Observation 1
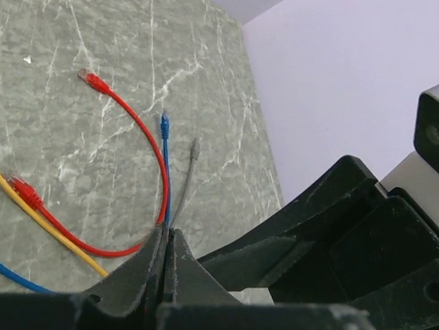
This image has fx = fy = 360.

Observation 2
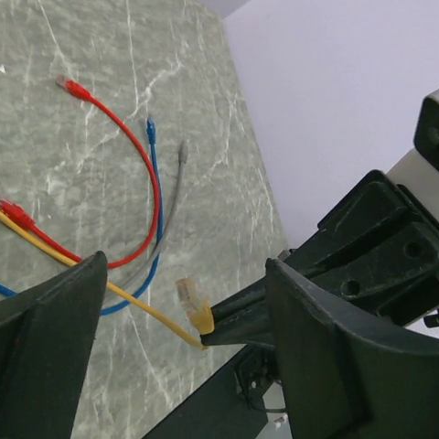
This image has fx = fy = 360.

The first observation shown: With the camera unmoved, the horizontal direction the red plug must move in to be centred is right.
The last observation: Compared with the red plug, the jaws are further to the right in the image.
